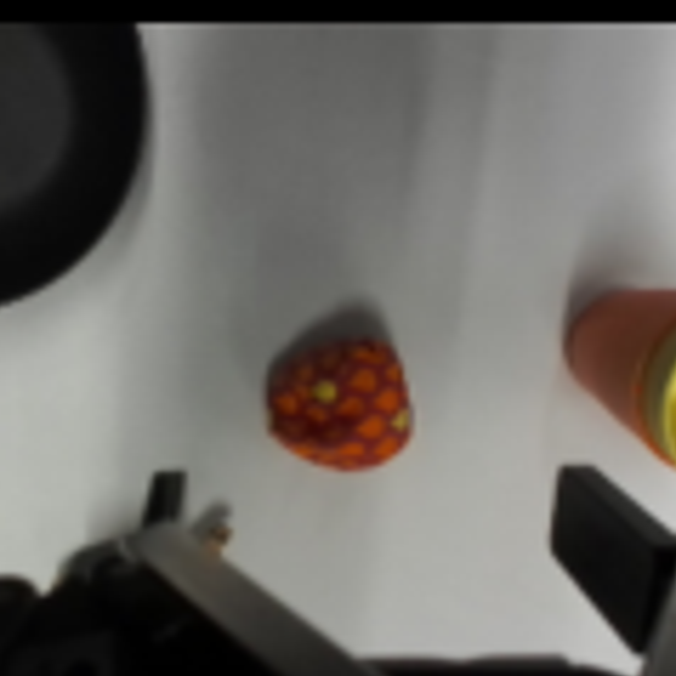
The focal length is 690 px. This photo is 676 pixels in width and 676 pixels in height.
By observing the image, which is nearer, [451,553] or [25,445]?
[25,445]

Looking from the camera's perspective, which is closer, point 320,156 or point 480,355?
point 320,156

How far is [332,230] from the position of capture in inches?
13.99

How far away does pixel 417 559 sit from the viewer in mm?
399

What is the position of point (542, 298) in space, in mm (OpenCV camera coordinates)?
(105, -20, 381)

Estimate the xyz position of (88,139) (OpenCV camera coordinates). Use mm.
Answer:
(-118, -94, 319)

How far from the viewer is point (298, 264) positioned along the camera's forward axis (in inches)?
14.00

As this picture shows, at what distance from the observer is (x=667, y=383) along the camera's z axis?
293 mm

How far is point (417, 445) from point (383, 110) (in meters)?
0.175

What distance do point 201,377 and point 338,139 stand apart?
5.44 inches

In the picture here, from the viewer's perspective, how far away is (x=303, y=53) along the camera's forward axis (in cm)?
33.7

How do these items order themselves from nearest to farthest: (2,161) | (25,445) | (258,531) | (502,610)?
(2,161)
(25,445)
(258,531)
(502,610)

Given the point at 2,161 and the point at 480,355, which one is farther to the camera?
the point at 480,355

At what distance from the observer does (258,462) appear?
37.3cm

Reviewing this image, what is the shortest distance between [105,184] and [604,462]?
305mm

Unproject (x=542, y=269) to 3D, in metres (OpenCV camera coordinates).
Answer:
(0.103, -0.034, 0.378)

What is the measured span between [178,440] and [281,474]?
0.196 ft

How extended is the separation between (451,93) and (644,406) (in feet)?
0.558

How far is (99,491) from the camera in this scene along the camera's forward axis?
0.361m

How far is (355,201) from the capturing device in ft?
1.164

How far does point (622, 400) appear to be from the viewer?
0.325 meters

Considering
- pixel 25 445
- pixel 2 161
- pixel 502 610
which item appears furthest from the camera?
pixel 502 610

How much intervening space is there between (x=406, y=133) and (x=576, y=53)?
87 millimetres
